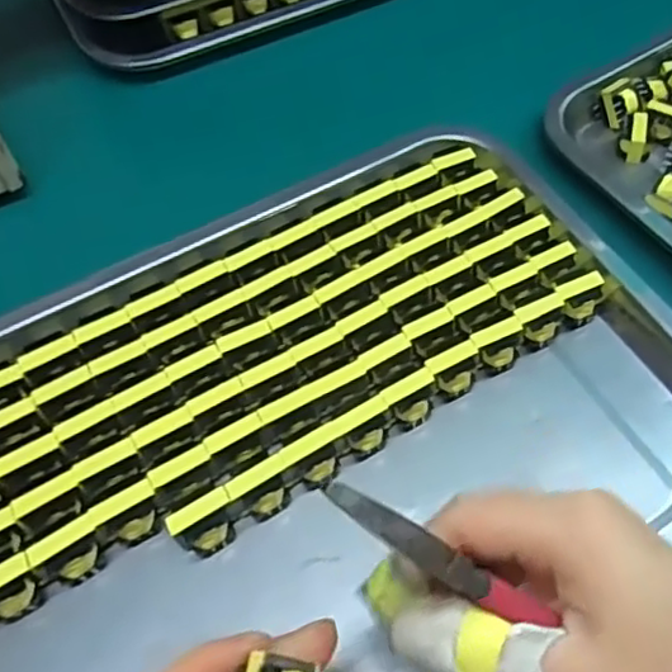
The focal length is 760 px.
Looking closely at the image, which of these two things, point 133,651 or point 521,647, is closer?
point 521,647

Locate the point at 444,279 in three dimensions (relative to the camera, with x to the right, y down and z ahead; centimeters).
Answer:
(5.4, -2.8, 36.7)

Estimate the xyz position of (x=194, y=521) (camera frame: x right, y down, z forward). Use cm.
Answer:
(-5.4, 7.2, 32.1)

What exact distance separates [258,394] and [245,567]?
72 mm

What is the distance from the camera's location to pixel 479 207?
388mm

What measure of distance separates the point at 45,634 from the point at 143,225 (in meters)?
0.44

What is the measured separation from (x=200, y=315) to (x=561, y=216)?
7.46 inches

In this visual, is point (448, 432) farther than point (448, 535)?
Yes

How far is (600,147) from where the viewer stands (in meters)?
0.44

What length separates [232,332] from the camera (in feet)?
1.20

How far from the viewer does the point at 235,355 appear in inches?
14.28

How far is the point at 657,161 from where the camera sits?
1.352 ft

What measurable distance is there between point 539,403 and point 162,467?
17.1cm

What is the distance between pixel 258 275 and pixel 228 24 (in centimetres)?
21.7

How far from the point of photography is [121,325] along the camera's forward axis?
37.2 cm

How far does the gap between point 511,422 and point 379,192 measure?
138mm

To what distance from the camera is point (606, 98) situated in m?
0.43

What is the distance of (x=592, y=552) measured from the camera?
214 millimetres

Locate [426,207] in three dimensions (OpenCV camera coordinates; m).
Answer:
(0.048, -0.068, 0.393)

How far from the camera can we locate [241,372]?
353 mm

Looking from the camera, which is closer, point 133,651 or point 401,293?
point 133,651

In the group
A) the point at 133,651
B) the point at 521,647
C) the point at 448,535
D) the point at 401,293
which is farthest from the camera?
the point at 401,293

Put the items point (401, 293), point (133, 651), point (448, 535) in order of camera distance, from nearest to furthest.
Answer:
point (448, 535) < point (133, 651) < point (401, 293)
